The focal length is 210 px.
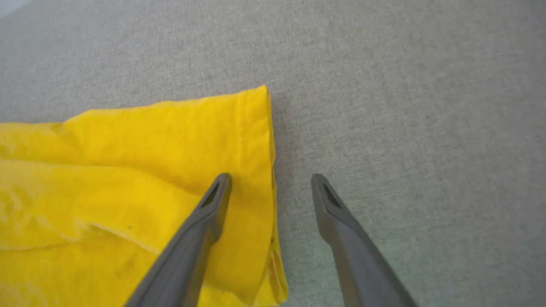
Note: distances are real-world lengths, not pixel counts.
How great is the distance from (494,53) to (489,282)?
13.1cm

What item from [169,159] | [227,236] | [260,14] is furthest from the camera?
[260,14]

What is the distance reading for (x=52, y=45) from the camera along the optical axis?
0.605 feet

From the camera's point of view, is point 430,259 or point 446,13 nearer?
point 430,259

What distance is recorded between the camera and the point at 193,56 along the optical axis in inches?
5.79

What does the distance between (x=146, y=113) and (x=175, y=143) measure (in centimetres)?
2.9

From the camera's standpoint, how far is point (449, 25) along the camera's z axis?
127 mm

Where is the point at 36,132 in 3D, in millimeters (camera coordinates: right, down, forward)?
(-168, -26, 142)

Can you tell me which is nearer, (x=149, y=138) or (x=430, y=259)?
(x=430, y=259)

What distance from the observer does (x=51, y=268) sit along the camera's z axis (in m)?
0.130

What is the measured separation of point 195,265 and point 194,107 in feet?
0.297

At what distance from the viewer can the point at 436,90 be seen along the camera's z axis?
0.388 ft

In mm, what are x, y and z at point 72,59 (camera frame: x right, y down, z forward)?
(-170, -93, 170)

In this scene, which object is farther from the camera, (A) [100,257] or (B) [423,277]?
(A) [100,257]

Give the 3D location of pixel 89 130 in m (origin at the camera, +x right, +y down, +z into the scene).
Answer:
(-0.122, -0.026, 0.137)

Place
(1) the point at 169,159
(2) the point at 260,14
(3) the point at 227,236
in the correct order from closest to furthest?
(3) the point at 227,236, (1) the point at 169,159, (2) the point at 260,14

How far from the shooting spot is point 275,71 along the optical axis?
13.5 centimetres

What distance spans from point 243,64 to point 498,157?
0.157 metres

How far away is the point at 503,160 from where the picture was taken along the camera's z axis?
0.349 ft

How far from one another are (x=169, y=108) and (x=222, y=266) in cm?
9.6

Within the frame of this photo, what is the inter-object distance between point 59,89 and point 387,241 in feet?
0.853

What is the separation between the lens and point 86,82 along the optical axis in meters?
0.159

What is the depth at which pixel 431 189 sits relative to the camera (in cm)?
10.9
